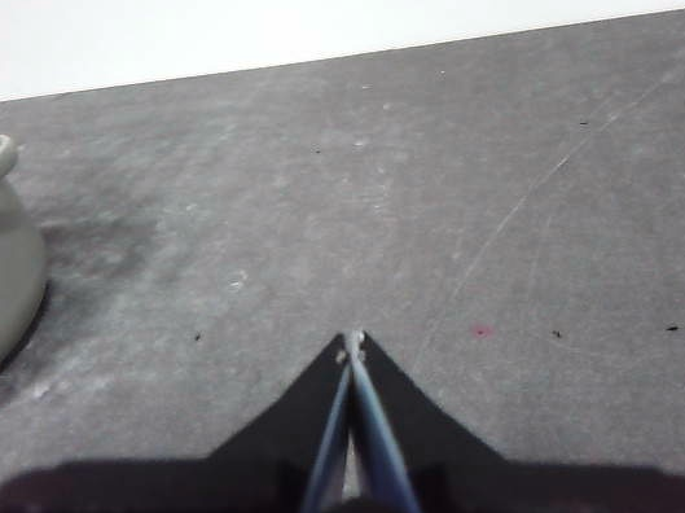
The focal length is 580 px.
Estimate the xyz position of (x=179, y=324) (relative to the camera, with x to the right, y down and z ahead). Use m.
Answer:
(-0.097, 0.040, 0.351)

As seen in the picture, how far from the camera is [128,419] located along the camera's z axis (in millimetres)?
296

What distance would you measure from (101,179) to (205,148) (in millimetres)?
100

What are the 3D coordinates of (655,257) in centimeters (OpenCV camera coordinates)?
(17.1, 0.0, 31.9)

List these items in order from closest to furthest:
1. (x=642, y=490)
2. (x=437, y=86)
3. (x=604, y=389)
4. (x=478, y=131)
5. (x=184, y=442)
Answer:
(x=642, y=490) → (x=604, y=389) → (x=184, y=442) → (x=478, y=131) → (x=437, y=86)

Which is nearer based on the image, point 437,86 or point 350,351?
point 350,351

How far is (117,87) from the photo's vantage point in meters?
0.81

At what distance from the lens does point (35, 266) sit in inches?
14.10

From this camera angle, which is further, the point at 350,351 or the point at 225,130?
the point at 225,130

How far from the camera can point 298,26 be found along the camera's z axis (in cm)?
73.4

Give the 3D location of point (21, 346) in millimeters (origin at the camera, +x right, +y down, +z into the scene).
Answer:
(-194, 54, 360)

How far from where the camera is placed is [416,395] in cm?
9.9

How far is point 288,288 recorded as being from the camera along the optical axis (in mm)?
359

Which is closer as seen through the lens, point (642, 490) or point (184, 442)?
point (642, 490)

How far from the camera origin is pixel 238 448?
0.08 metres

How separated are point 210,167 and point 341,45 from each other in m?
0.31

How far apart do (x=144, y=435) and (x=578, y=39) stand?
59.4 centimetres

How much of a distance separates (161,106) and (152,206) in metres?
0.26

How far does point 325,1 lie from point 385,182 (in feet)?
1.22

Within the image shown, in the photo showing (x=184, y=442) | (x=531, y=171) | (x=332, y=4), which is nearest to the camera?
(x=184, y=442)

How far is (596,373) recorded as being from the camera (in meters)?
0.26

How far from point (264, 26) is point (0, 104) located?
1.358 ft

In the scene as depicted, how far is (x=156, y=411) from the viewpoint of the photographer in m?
0.30
